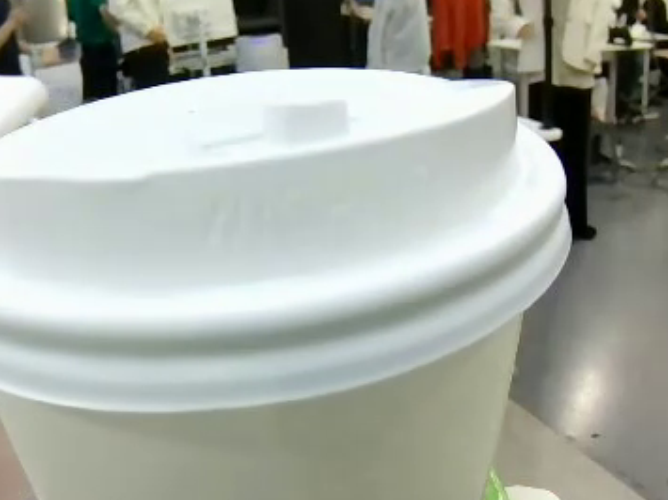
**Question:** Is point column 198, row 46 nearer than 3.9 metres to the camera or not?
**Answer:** No

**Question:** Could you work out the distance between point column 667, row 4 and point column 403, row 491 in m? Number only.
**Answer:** 6.66

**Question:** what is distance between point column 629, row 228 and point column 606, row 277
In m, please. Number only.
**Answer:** 0.66

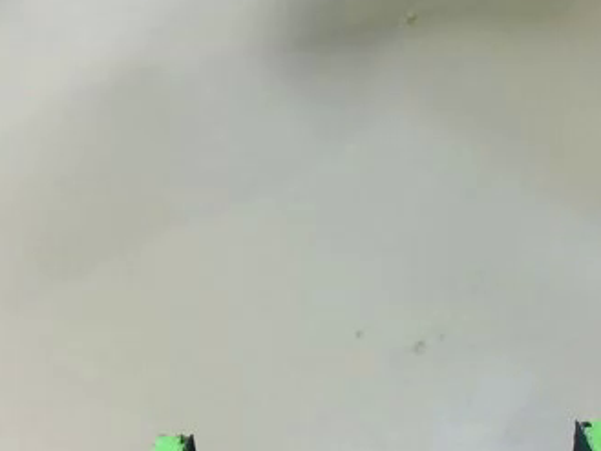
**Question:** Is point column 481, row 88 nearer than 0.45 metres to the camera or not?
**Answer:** Yes

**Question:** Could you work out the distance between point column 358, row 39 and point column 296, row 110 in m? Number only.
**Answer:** 0.06

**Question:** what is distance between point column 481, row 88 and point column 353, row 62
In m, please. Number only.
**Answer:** 0.08

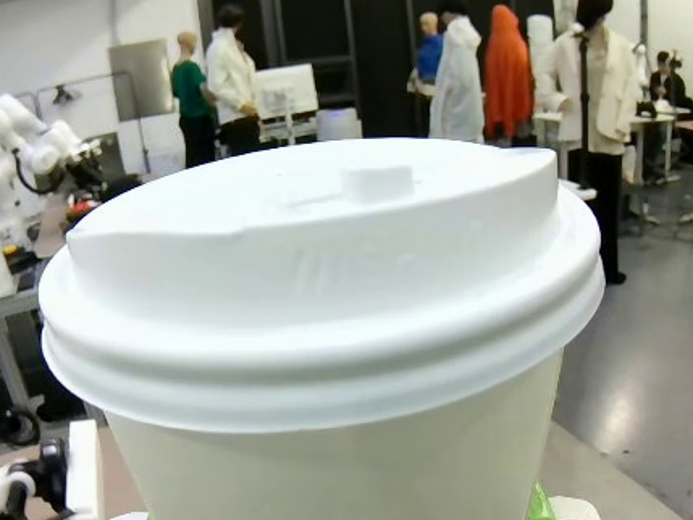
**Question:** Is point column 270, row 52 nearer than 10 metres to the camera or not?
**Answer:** Yes

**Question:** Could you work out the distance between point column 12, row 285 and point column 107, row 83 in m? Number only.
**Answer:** 4.40

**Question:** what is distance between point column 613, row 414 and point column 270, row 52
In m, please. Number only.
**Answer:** 5.34

